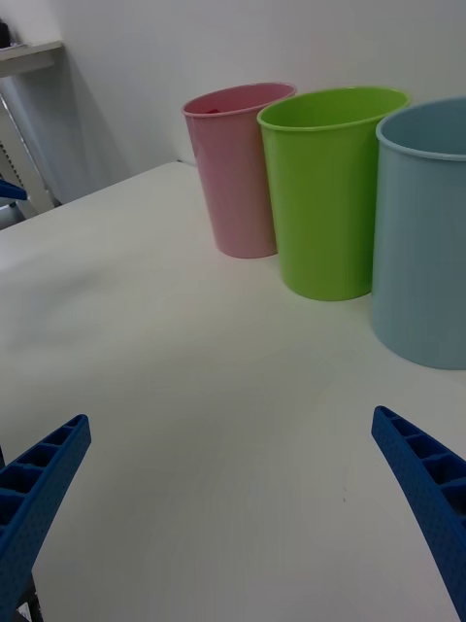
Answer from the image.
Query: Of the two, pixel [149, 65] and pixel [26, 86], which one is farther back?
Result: Pixel [26, 86].
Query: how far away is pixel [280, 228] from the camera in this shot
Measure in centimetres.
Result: Approx. 49.1 cm.
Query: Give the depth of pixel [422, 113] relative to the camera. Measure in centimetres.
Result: Approx. 36.8 cm.
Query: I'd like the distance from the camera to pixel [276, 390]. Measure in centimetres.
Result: Approx. 41.1 cm.
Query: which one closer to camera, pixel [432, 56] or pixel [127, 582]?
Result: Pixel [127, 582].
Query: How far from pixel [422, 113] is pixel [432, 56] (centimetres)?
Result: Approx. 13.6 cm.
